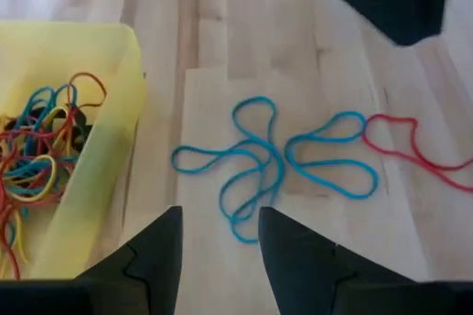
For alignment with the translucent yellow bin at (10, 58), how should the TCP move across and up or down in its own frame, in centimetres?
left 21.4 cm / up 5.8 cm
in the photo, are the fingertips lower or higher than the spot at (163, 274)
higher
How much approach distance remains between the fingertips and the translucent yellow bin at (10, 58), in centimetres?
24.8 cm
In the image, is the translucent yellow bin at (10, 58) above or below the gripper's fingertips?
above
